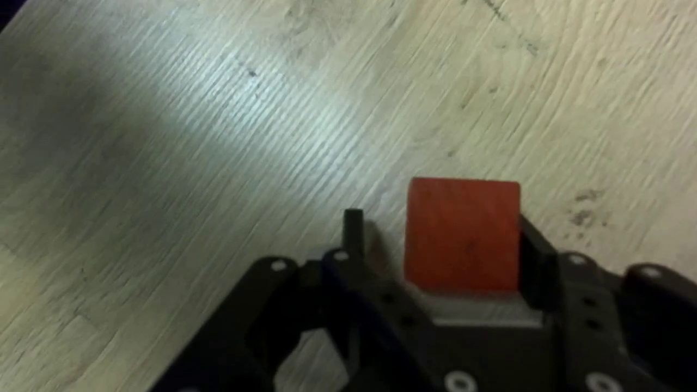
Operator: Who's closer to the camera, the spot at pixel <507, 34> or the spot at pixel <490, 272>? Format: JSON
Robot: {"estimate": "spot at pixel <490, 272>"}
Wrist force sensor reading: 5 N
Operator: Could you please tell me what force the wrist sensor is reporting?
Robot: 5 N
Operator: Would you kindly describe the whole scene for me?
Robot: A black gripper reaches in from the bottom of the view, with a red block between its fingers. Beneath them is a pale, wood-grained surface with a bright patch of reflected light and a few dark marks.
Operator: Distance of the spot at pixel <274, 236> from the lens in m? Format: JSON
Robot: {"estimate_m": 0.201}
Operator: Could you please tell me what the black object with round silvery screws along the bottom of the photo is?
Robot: It is the robot's gripper.
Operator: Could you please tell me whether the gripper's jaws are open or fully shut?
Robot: The gripper's jaws are open.
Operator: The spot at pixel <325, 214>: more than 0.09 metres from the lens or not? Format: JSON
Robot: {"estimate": true}
